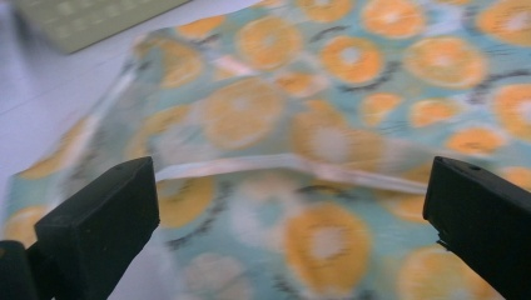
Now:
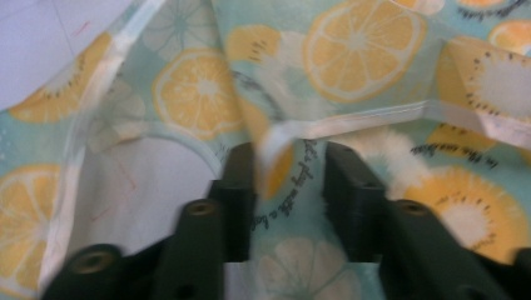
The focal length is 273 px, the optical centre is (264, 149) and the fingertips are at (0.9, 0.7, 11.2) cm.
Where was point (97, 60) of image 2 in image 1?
[76, 134]
